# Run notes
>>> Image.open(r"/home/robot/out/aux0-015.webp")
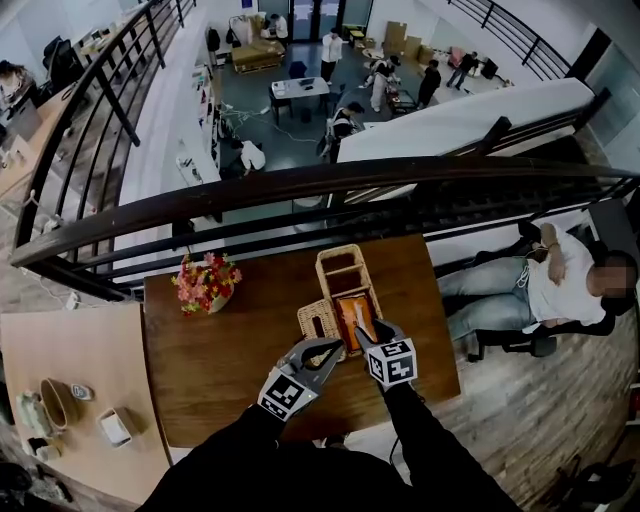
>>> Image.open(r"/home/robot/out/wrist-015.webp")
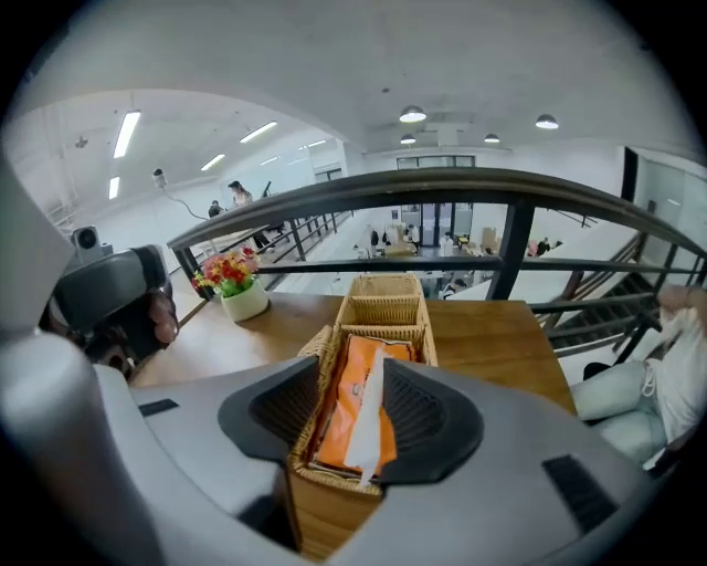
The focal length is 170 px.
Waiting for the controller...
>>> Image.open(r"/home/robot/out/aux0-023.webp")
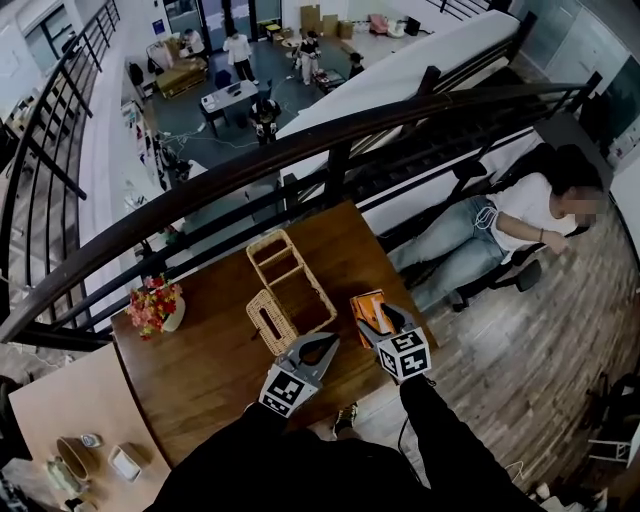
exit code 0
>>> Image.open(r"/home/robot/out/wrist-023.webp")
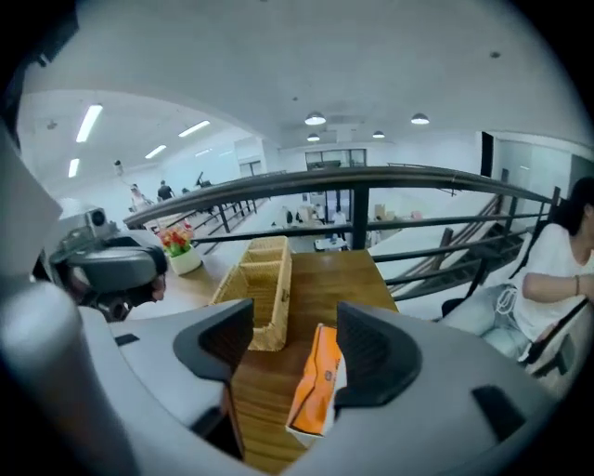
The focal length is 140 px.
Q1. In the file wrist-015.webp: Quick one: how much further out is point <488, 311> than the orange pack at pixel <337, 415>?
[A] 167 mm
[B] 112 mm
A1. A

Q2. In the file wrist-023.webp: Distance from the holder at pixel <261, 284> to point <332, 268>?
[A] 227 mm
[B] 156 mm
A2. A

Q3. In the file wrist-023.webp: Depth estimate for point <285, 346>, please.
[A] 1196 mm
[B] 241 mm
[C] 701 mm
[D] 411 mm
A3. B

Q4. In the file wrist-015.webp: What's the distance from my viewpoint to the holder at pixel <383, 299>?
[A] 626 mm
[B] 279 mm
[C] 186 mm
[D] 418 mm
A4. B

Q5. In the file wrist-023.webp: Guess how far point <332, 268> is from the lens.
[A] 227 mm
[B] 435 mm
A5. B

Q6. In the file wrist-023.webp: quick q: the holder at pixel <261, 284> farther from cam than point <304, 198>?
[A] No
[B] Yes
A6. A

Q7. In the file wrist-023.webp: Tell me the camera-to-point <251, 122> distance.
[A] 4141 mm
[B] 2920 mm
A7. B

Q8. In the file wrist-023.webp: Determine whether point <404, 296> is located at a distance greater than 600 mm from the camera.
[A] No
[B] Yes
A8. B

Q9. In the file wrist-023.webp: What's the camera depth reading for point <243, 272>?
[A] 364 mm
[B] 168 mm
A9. A

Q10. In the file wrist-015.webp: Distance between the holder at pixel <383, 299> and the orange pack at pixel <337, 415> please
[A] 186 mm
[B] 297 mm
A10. A

